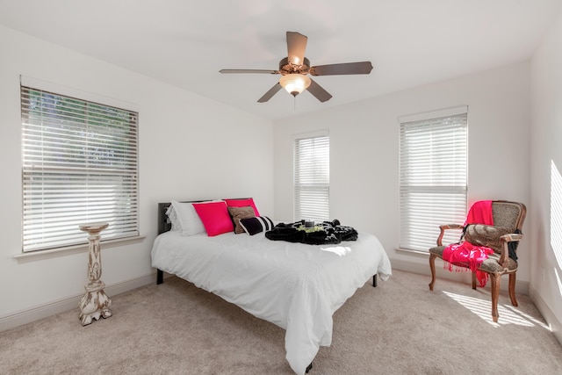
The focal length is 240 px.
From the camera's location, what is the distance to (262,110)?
4367mm

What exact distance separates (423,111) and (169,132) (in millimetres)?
3597

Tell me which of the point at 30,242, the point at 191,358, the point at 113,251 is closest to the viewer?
the point at 191,358

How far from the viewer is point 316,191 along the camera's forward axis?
4.50 m

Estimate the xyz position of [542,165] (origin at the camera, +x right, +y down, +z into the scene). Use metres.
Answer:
(2.61, -0.22, 2.35)

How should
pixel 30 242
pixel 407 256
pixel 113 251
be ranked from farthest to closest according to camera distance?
1. pixel 407 256
2. pixel 113 251
3. pixel 30 242

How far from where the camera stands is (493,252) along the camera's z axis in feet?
8.24

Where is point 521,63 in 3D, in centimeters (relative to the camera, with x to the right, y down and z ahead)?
(277, -143, 271)

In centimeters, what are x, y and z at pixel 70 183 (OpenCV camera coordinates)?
(-221, -4, 247)

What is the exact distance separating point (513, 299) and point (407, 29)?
2.90 meters

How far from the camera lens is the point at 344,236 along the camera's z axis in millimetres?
2559

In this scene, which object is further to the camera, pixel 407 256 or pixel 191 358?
pixel 407 256

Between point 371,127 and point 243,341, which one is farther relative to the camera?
point 371,127

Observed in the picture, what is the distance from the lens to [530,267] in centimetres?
266

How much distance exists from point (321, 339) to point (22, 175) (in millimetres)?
2986

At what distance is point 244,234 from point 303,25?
2277 millimetres

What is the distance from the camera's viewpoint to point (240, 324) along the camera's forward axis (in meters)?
2.16

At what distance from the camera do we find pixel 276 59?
2.58m

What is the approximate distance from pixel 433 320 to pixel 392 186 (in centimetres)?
191

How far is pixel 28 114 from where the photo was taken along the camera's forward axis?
2.24 meters

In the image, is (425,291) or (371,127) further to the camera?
(371,127)

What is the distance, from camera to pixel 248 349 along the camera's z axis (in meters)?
1.82

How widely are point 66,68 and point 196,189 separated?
6.42ft
